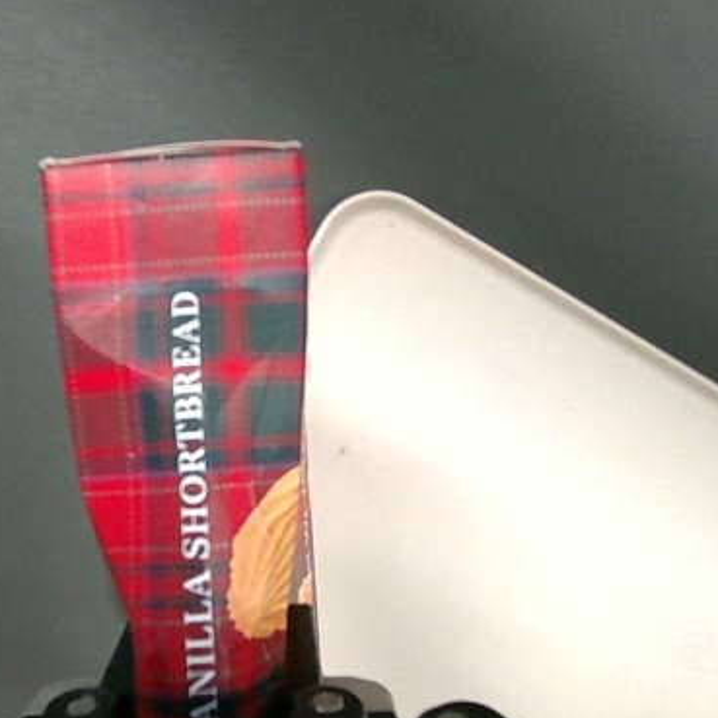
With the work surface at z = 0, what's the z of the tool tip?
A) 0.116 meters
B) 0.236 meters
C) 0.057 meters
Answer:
B
